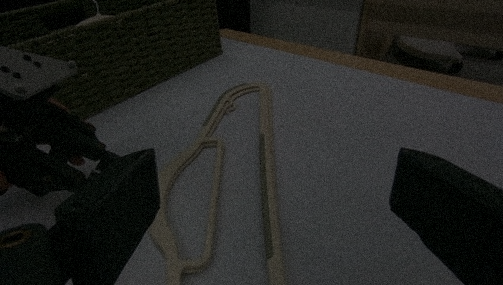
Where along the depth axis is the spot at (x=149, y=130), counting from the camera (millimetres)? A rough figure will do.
348
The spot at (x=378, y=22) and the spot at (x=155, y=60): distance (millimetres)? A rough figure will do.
1284
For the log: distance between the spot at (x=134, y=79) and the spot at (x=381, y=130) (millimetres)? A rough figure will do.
369
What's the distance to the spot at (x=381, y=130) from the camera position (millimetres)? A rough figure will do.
304
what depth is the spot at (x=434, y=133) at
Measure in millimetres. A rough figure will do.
290
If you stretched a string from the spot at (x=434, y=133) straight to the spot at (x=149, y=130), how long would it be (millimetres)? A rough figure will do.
350
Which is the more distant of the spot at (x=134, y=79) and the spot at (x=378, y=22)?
spot at (x=378, y=22)
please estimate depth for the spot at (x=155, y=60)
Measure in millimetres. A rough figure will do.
428
